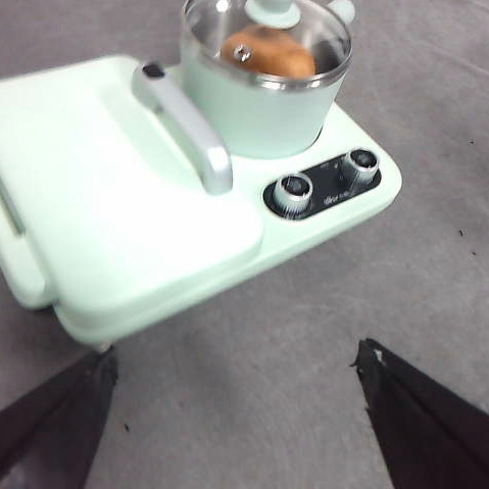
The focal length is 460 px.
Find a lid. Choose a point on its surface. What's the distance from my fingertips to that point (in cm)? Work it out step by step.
Where the fingertips would meet: at (242, 355), depth ≈ 12.3 cm
Lid: at (269, 23), depth ≈ 41.7 cm
Ahead = object depth - fingertip depth = 41.7 - 12.3 = 29.4 cm
Right of the fingertips ≈ 2.6 cm
Down from the fingertips ≈ -22.7 cm
Straight-line distance = sqrt(ahead^2 + right^2 + down^2) = sqrt(29.4^2 + 2.6^2 + (-22.7)^2) = 37.2 cm
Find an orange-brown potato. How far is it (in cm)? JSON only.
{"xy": [269, 55], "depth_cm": 41.7}
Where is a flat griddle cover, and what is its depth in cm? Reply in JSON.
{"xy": [109, 183], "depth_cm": 36.5}
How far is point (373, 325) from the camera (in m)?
0.433
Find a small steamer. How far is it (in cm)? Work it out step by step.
Pixel: (256, 106)
Opposite edges: (182, 79), (341, 79)
Span in pixels = 341 - 182 = 159 px
Physical span ≈ 14.2 cm
Depth = focal length * physical span / span in pixels = 460 * 14.2 / 159 = 41.1 cm
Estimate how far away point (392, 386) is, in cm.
9.8
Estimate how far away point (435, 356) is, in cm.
42.4
